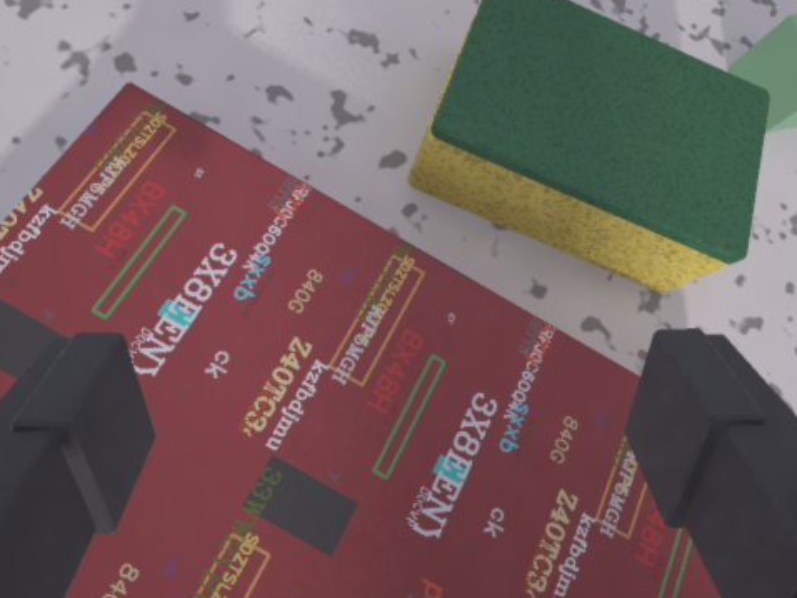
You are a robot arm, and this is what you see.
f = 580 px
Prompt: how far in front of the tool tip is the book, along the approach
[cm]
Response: Looks like 2.2 cm.

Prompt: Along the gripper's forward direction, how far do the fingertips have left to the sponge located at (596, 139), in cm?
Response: Looks like 8.9 cm.

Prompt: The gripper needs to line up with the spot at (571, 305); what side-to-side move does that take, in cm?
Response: Should be 6.0 cm to the right.

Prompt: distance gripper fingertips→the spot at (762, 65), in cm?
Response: That's about 21.5 cm.

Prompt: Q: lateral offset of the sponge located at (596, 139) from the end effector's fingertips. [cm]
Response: 6.0 cm to the right, approximately.

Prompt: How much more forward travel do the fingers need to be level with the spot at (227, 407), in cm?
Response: The spot at (227, 407): 2.9 cm.

